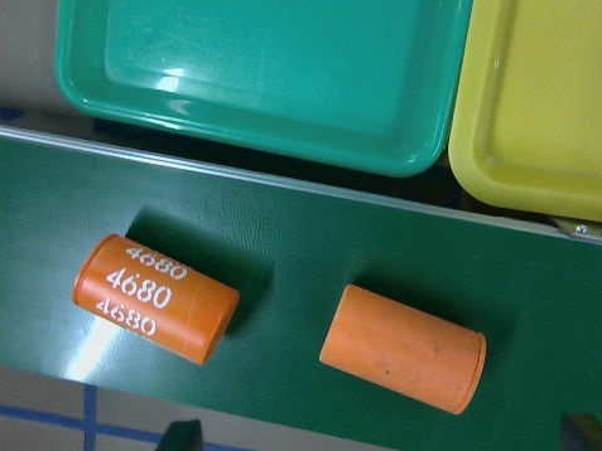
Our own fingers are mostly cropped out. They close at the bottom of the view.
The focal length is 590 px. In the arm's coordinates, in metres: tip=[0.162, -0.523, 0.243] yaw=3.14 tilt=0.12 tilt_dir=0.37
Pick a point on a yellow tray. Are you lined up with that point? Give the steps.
Yellow tray: pixel (597, 100)
Where the gripper would land: (390, 272)
Offset right in the picture ≈ 0.127 m
Offset up in the picture ≈ 0.095 m
Picture right, in the arm's axes = (cos(yaw), sin(yaw)) = (cos(3.14), sin(3.14)) = (-1.000, 0.002)
Picture up, in the arm's axes = (-sin(yaw), cos(yaw)) = (-0.002, -1.000)
Move = offset right * picture right + offset up * picture up = 0.127 * (-1.000, 0.002) + 0.095 * (-0.002, -1.000) = (-0.127, -0.095) m
Target = tip + move = (0.162, -0.523) + (-0.127, -0.095) = (0.035, -0.618) m
Distance to move = sqrt((-0.127)^2 + (-0.095)^2) = 0.159 m
Lined up (within 0.02 m)? 0.159 >= 0.02, so no
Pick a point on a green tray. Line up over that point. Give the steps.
Green tray: pixel (302, 37)
Where the gripper would land: (390, 272)
Offset right in the picture ≈ -0.055 m
Offset up in the picture ≈ 0.140 m
Picture right, in the arm's axes = (cos(yaw), sin(yaw)) = (cos(3.14), sin(3.14)) = (-1.000, 0.002)
Picture up, in the arm's axes = (-sin(yaw), cos(yaw)) = (-0.002, -1.000)
Move = offset right * picture right + offset up * picture up = -0.055 * (-1.000, 0.002) + 0.140 * (-0.002, -1.000) = (0.055, -0.140) m
Target = tip + move = (0.162, -0.523) + (0.055, -0.140) = (0.217, -0.663) m
Distance to move = sqrt(0.055^2 + (-0.140)^2) = 0.150 m
Lined up before the move (within 0.02 m)? 0.150 >= 0.02, so no
